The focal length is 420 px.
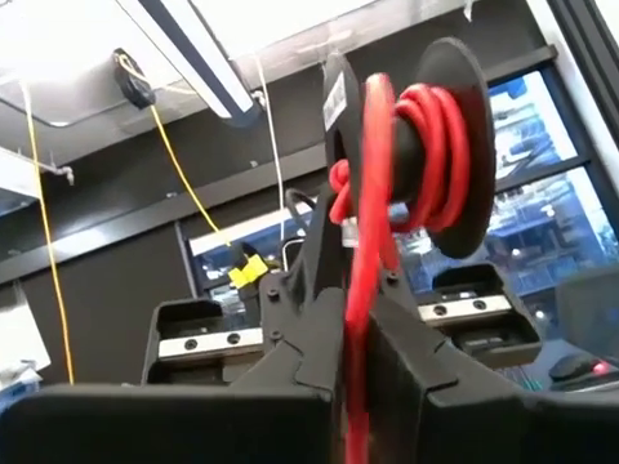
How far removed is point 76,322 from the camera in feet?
11.47

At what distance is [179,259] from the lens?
3489 mm

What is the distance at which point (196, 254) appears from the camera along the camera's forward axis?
11.611 ft

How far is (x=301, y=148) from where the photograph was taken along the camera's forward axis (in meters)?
3.53

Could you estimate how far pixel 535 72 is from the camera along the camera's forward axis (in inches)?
134.86

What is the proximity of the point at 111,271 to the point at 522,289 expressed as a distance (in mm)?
3402

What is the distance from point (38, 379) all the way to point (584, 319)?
3.94 m

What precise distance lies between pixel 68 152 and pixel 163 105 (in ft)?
3.31

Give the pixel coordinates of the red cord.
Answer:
[364,258]

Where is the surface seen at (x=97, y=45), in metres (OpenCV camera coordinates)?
(-1.450, -1.273, 2.806)

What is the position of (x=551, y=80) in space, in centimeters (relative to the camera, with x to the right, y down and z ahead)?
(193.3, -121.3, 336.4)

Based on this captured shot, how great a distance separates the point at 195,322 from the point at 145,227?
3581mm

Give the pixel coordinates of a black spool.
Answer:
(477, 157)

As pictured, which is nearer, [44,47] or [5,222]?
[44,47]

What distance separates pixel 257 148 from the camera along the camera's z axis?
11.716ft

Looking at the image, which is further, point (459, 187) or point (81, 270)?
point (81, 270)

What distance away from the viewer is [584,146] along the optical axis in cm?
325.4

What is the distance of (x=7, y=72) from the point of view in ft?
8.98

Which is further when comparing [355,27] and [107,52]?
[355,27]
